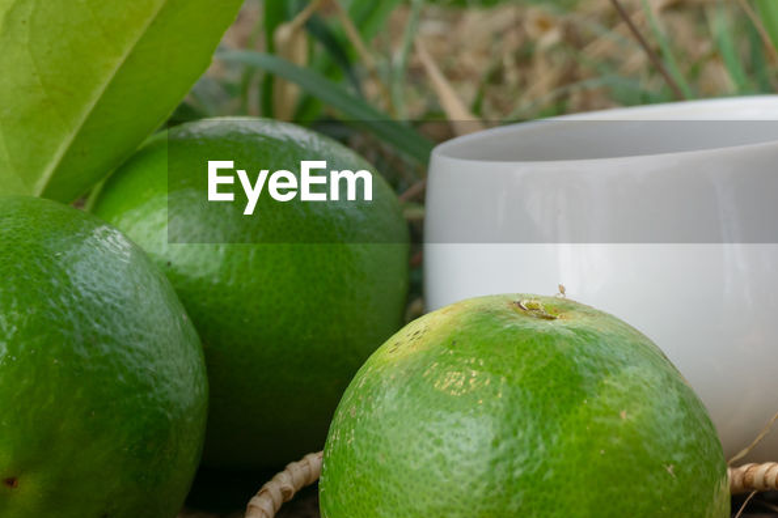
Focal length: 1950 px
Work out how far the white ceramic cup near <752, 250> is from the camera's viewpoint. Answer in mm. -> 342 millimeters
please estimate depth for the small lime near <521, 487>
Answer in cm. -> 28.8 centimeters
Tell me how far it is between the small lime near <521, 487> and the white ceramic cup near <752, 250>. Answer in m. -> 0.076 meters
